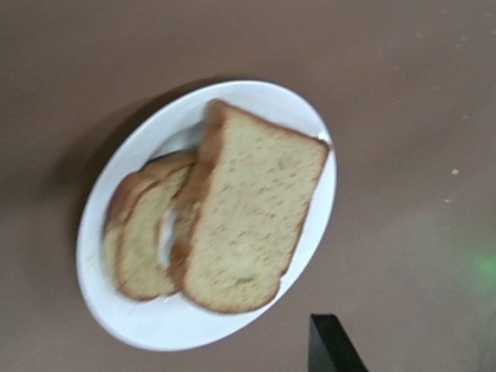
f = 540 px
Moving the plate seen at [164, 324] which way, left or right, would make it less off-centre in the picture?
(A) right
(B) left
A
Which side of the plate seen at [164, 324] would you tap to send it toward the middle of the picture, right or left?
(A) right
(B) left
B
